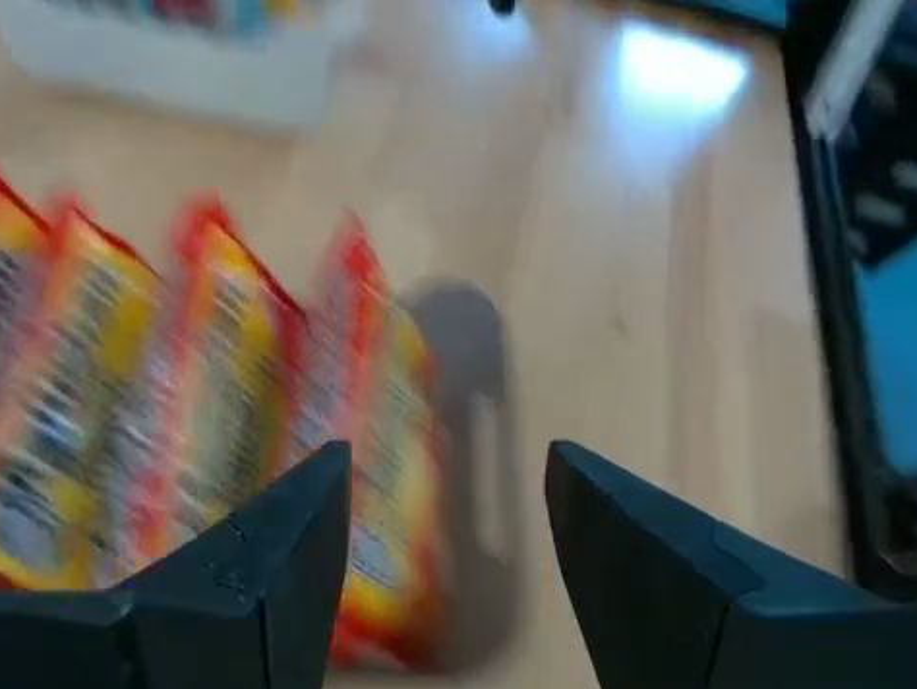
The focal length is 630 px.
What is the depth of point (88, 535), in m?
0.163
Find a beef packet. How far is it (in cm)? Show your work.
Position in the image: (196, 442)
Endpoints: (140, 388), (284, 432)
Size in the image = √((284 − 140)² + (432 − 388)²) = 151 px
Physical size ≈ 4.6 cm
Depth = focal length × physical size ÷ size in the image = 630 × 4.6 ÷ 151 = 19.2 cm
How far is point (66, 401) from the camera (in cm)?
17.5
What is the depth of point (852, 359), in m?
0.363
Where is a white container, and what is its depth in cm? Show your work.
Position in the image: (252, 80)
Endpoints: (20, 64), (331, 64)
Size in the image = 331 − 20 = 311 px
Physical size ≈ 17.9 cm
Depth = focal length × physical size ÷ size in the image = 630 × 17.9 ÷ 311 = 36.3 cm
